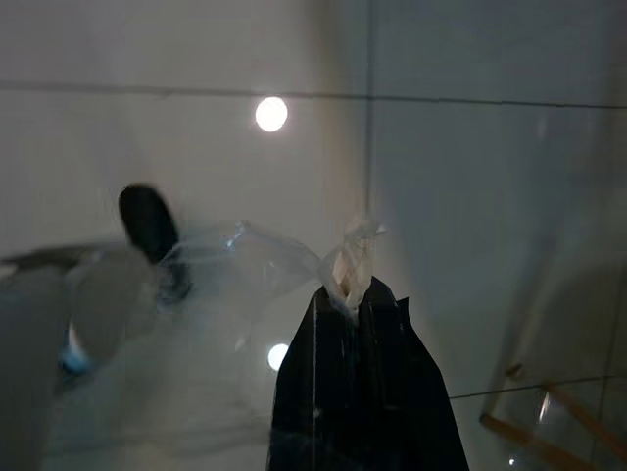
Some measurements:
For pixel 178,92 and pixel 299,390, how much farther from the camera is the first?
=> approximately 52.9 centimeters
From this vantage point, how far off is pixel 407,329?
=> approximately 8.0 centimeters
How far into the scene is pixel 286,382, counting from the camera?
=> approximately 7.3 centimeters
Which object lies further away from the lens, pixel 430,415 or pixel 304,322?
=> pixel 304,322
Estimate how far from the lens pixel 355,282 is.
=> approximately 9.2 centimeters
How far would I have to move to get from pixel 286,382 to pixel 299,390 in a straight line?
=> approximately 0.3 centimeters
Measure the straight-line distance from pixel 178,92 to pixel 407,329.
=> approximately 61.0 centimeters
